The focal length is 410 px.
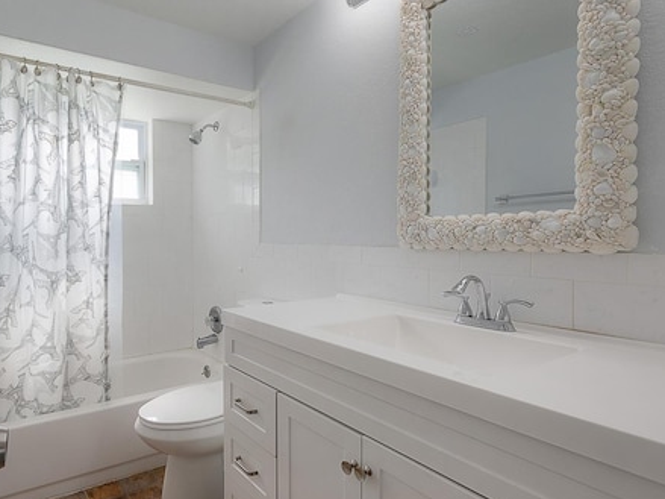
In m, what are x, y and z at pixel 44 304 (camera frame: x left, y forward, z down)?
(1.37, 1.76, 0.26)

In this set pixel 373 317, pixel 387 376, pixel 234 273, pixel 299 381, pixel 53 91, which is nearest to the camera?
pixel 387 376

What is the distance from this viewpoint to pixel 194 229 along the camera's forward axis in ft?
9.93

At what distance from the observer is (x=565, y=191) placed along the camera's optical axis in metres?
1.15

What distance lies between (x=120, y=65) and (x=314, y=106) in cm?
98

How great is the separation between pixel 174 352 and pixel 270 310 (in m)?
1.92

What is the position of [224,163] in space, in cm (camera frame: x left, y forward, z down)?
(73, 265, -58)

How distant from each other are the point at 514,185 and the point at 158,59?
5.72 ft

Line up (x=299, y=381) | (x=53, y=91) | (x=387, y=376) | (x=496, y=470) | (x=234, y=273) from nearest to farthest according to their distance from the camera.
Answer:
(x=496, y=470)
(x=387, y=376)
(x=299, y=381)
(x=53, y=91)
(x=234, y=273)

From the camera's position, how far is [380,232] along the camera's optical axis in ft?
5.31

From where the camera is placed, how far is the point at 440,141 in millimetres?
1442

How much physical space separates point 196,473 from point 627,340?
1.58 meters

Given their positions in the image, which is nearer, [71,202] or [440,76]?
[440,76]

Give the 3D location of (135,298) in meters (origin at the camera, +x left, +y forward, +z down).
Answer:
(1.43, 2.76, 0.35)

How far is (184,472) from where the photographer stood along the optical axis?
1.64 meters

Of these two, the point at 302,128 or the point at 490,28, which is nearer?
the point at 490,28

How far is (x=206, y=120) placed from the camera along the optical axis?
2885 millimetres

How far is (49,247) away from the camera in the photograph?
1.77m

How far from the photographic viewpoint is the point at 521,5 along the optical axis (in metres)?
1.25

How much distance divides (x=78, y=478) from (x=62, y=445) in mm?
188

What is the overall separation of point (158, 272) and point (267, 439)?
208 centimetres

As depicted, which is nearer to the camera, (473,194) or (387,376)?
(387,376)

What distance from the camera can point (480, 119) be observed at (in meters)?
1.35
